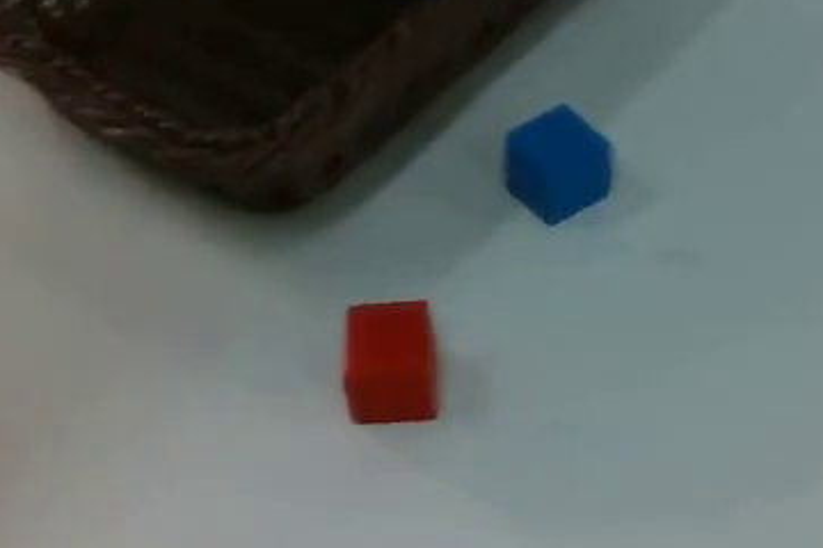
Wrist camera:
Not the length, the width: how wide is the small red block?
a) 4.6 cm
b) 2.9 cm
c) 1.8 cm
d) 7.3 cm
-> b)
